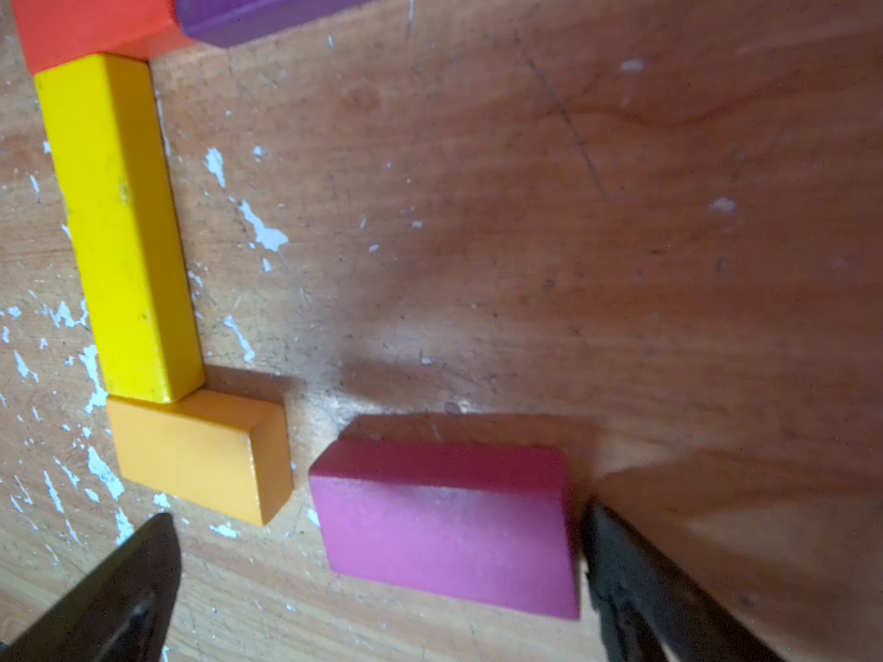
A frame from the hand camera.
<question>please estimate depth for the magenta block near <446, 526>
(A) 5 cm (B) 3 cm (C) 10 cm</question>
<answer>C</answer>
